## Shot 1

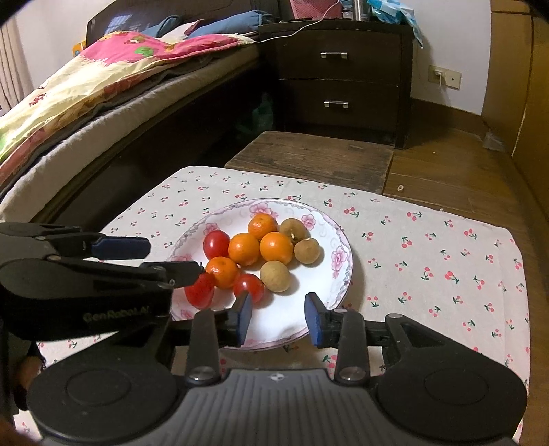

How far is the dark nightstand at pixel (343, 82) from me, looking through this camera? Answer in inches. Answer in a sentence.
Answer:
The photo places the dark nightstand at pixel (343, 82) at a depth of 30.7 inches.
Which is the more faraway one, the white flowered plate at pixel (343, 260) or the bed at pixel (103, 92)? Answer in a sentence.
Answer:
For the white flowered plate at pixel (343, 260) versus the bed at pixel (103, 92), the deeper object is the bed.
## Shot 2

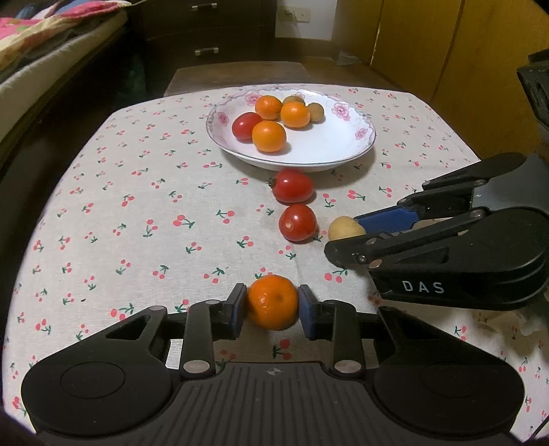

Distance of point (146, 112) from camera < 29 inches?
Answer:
yep
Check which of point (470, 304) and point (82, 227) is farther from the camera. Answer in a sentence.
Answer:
Checking point (470, 304) against point (82, 227), the farther from the camera turns out to be point (82, 227).
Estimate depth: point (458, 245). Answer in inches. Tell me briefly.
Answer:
The camera sees point (458, 245) at a depth of 3.3 inches.
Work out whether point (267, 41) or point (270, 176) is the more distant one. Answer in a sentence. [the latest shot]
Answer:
Depth comparison of point (267, 41) and point (270, 176): the farther is point (267, 41).
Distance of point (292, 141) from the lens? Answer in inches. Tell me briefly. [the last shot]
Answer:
The camera depth at point (292, 141) is 11.0 inches.
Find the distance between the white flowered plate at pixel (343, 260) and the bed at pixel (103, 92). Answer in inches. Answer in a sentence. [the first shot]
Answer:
The direct distance between the white flowered plate at pixel (343, 260) and the bed at pixel (103, 92) works out to 20.3 inches.
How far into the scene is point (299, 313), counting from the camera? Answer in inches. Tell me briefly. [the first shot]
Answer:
The z-distance from the camera to point (299, 313) is 8.7 inches.
